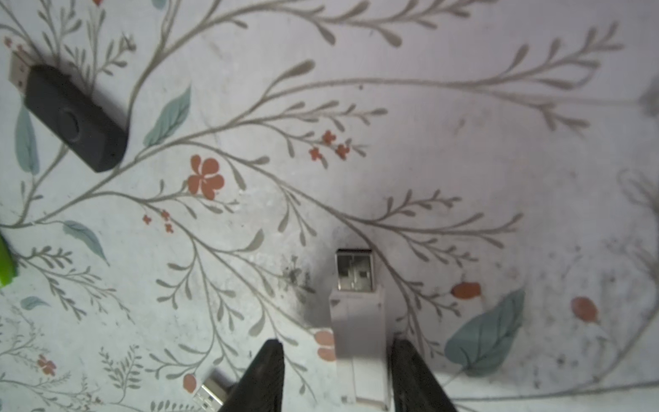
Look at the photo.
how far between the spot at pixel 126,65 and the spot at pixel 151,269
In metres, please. 0.075
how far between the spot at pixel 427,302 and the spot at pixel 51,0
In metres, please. 0.165
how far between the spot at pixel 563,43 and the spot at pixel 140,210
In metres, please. 0.146
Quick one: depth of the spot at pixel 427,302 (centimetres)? 9.1
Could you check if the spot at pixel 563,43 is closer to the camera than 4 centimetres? no
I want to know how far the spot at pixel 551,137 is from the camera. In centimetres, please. 6.9
